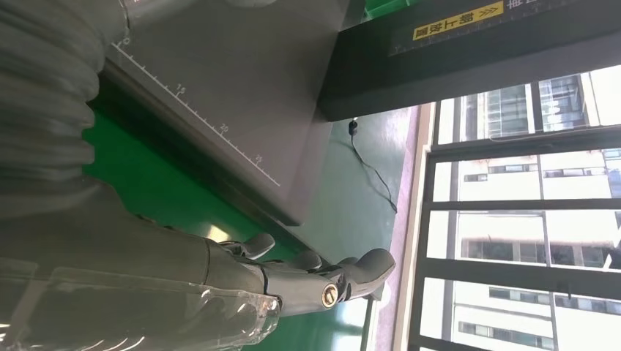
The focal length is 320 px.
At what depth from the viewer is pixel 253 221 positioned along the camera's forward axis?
0.417 metres

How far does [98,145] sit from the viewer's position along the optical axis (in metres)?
0.281
